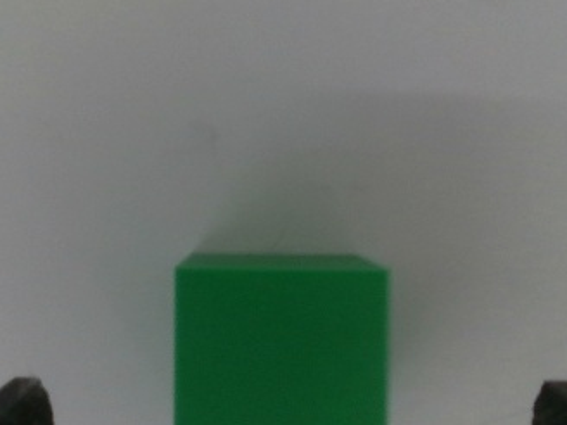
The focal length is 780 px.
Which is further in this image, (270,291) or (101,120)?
(101,120)

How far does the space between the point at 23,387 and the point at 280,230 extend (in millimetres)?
128

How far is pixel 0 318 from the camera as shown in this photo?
223mm

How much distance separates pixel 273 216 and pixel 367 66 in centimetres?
5.2

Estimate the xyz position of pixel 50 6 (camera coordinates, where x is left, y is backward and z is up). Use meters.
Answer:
(0.068, -0.226, 0.060)

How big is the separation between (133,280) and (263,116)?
61 mm

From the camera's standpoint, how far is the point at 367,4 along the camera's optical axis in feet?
0.765

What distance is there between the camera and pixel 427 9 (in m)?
0.235

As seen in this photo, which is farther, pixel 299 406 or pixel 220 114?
pixel 220 114

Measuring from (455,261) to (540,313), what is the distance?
2.9cm

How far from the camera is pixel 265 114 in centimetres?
23.0

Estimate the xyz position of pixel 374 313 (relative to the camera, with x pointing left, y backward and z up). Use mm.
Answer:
(-22, -190, -25)

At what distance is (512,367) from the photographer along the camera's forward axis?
9.26 inches

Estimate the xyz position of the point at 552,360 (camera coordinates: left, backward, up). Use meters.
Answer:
(-0.079, -0.236, -0.044)

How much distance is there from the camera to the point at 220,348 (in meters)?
0.180

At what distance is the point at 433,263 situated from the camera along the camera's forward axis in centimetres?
23.4

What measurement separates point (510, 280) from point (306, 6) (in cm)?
10.1

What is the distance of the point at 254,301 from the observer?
181mm

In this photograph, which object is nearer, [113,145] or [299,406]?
[299,406]

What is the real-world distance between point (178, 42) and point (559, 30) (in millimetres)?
112

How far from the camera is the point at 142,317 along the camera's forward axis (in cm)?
22.7
